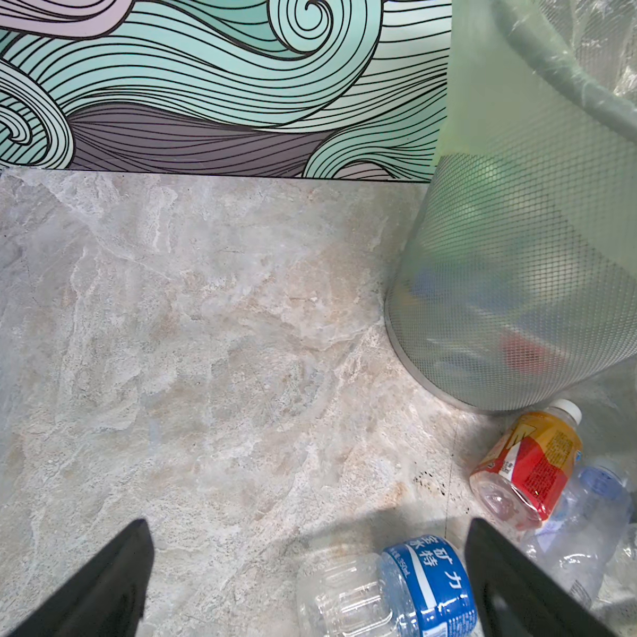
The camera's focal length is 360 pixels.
Prompt: How far apart sideways are the gripper tips and the bottle near (519, 479), and in what direction?
Response: right: 17.6 centimetres

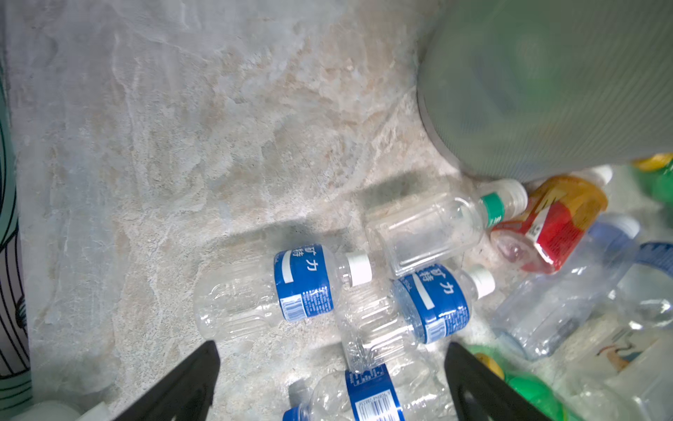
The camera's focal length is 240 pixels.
Prompt: How far apart sideways are the gripper tips and the blue-labelled bottle near (405, 313), and in what direction?
Response: right: 7.6 centimetres

